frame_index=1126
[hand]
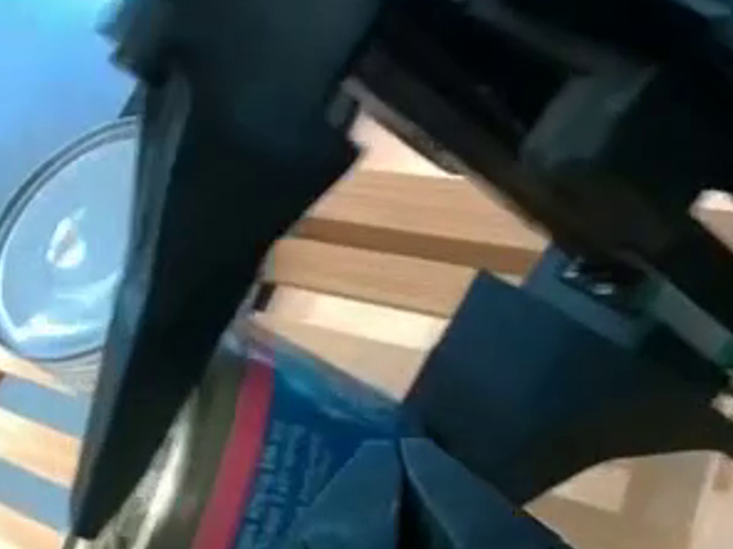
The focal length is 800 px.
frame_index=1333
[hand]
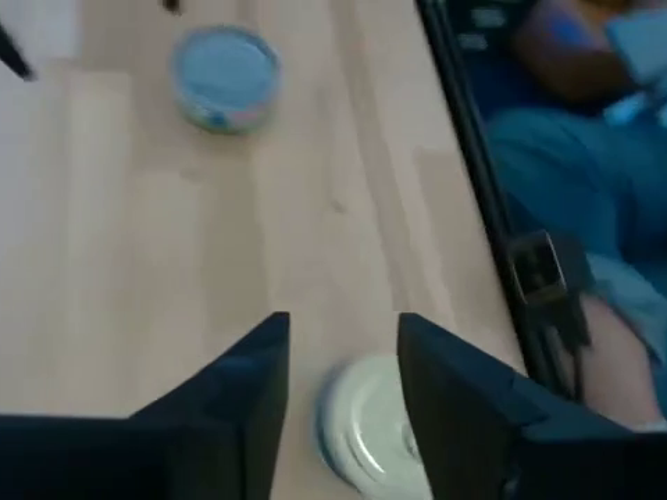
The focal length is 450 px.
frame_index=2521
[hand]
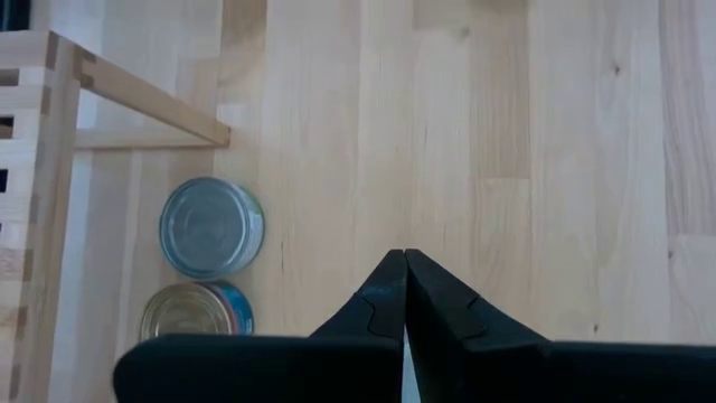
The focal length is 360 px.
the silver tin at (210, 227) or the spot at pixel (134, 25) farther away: The spot at pixel (134, 25)
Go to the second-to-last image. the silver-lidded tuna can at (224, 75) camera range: 35.0 cm
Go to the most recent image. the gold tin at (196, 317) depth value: 28.6 cm
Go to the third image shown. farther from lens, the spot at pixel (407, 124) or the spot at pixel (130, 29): The spot at pixel (130, 29)
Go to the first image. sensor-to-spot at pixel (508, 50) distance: 11.1 cm
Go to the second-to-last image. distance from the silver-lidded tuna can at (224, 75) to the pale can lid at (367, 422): 27.5 cm
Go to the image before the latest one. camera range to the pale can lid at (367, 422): 24.9 cm
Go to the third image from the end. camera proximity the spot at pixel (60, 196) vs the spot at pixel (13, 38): The spot at pixel (60, 196)
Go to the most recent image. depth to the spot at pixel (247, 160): 33.4 cm
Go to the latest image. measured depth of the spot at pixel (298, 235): 31.9 cm
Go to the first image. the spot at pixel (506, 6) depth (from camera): 10.6 cm
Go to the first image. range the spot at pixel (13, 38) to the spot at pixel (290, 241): 241.0 cm
